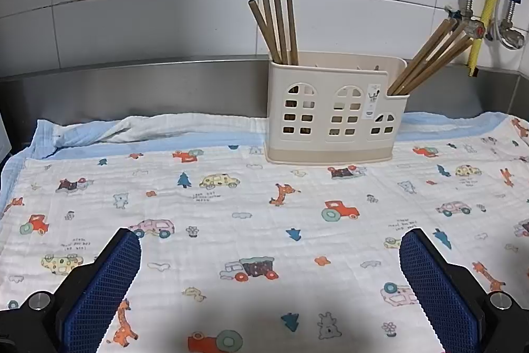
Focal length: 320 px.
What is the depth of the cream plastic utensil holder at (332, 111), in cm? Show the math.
True span ≈ 15.6 cm
Opposite edges: (335, 164), (340, 53)
Span in pixels = √((340 − 335)² + (164 − 53)²) = 111 px
Distance from the camera = focal length × true span ÷ span in pixels = 320 × 15.6 ÷ 111 = 45.0 cm
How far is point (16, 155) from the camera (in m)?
0.40
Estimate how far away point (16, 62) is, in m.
0.42
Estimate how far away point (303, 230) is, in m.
0.34
